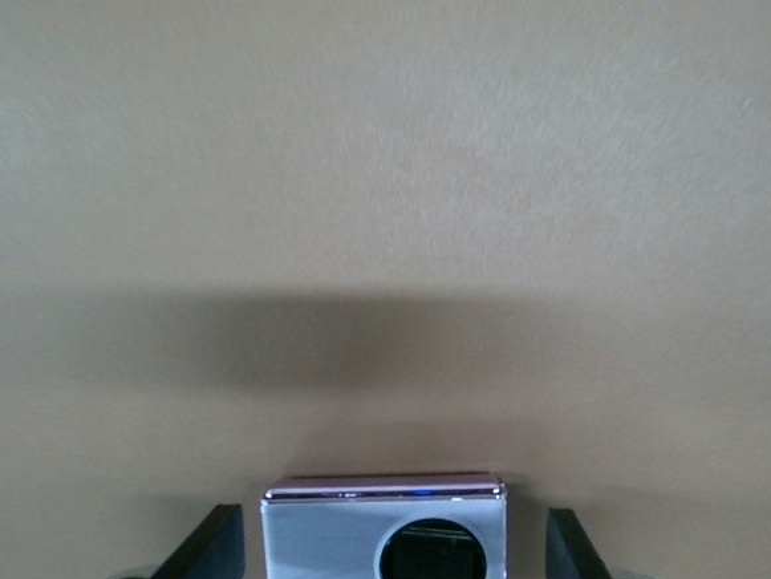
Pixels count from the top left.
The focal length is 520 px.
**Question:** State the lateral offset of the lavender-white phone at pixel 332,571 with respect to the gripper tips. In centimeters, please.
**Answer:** To line the gripper up with the lavender-white phone at pixel 332,571, it needs to move 1.9 cm to the left.

